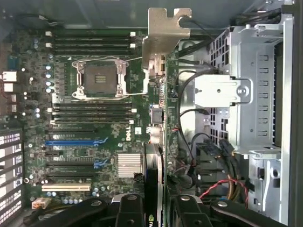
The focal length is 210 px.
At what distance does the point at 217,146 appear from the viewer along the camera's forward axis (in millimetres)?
370

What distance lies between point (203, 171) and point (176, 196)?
23.2cm

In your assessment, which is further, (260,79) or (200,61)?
(200,61)

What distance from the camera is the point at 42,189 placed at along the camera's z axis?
371mm

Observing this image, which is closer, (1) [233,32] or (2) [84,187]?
(1) [233,32]

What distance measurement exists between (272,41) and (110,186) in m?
0.357

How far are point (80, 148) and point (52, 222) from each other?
12.64 inches

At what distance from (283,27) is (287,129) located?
0.127 metres

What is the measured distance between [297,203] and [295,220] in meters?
0.021

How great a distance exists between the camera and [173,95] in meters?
0.388

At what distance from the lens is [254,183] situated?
1.048ft

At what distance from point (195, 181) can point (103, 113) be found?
201 millimetres

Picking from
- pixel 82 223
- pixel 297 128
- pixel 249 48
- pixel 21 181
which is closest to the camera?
pixel 82 223

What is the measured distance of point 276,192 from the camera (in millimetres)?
299

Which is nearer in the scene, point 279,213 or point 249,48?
point 279,213

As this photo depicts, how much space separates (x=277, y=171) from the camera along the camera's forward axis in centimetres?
28.8

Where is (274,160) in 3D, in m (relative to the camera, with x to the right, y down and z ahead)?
(0.168, 0.065, 0.292)

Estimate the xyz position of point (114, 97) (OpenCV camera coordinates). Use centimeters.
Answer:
(-6.7, -2.8, 38.1)

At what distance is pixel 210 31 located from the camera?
0.394 meters

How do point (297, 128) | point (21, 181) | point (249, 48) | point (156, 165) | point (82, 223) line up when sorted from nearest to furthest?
1. point (82, 223)
2. point (156, 165)
3. point (297, 128)
4. point (249, 48)
5. point (21, 181)

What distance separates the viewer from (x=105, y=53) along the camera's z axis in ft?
1.261

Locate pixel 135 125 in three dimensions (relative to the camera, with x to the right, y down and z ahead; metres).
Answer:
(-0.029, 0.021, 0.392)

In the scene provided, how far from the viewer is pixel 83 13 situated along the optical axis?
0.326m
